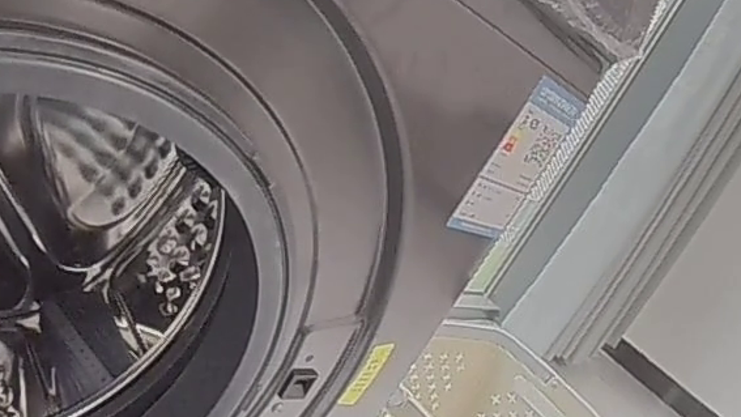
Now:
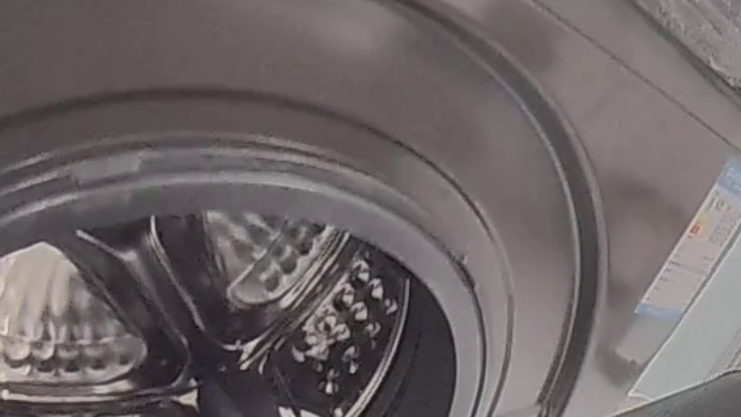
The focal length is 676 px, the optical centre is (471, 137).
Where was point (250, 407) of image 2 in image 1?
[89, 329]
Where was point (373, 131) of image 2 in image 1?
[154, 22]
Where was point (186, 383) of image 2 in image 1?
[28, 306]
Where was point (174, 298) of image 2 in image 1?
[14, 219]
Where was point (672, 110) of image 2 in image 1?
[475, 22]
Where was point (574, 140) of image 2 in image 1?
[367, 44]
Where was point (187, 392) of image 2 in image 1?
[30, 315]
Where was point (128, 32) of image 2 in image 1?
out of view
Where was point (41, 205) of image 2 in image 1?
out of view
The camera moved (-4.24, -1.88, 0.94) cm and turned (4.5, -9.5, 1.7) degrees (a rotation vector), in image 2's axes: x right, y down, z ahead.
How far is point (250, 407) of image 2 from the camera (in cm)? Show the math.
In image 1: (89, 329)
Lens distortion: too large to triangulate
Estimated depth ≈ 54.7 cm
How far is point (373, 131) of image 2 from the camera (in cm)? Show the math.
In image 1: (154, 22)
Lens distortion: too large to triangulate
Estimated depth ≈ 24.9 cm
